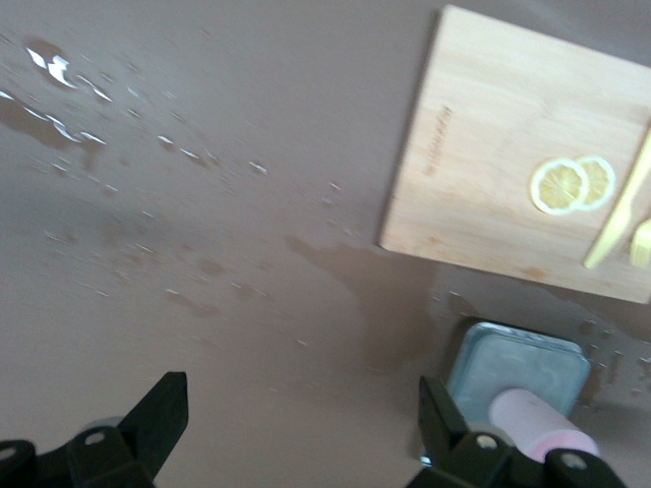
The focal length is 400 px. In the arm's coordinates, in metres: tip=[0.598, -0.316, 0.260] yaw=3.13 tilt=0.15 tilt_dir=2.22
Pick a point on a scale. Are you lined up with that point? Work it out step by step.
Scale: pixel (509, 357)
Spot straight below the gripper: (295, 255)
Gap right in the image ≈ 0.231 m
Gap up in the image ≈ -0.117 m
Image right, in the arm's axes = (cos(yaw), sin(yaw)) = (cos(3.13), sin(3.13)) = (-1.000, 0.012)
Image up, in the arm's axes = (-sin(yaw), cos(yaw)) = (-0.012, -1.000)
Move = gap right × image right + gap up × image up = 0.231 × (-1.000, 0.012) + (-0.117) × (-0.012, -1.000) = (-0.230, 0.120) m
New position = tip + move = (0.598, -0.316) + (-0.230, 0.120) = (0.368, -0.196) m
Distance to move = √((-0.230)² + 0.120²) = 0.259 m
Lined up (within 0.02 m)? 0.259 ≥ 0.02, so no
